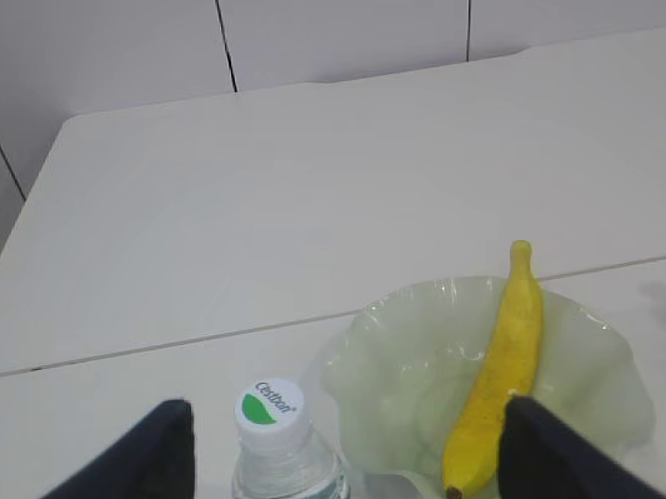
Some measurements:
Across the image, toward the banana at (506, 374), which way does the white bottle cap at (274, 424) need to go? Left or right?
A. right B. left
A.
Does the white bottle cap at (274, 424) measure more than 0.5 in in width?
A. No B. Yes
B.
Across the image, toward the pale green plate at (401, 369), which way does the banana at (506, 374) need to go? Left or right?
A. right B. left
B.
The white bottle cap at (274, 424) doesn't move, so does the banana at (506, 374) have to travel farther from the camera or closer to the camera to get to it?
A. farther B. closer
B.
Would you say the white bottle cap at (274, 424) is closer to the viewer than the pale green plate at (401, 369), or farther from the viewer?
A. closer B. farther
A.
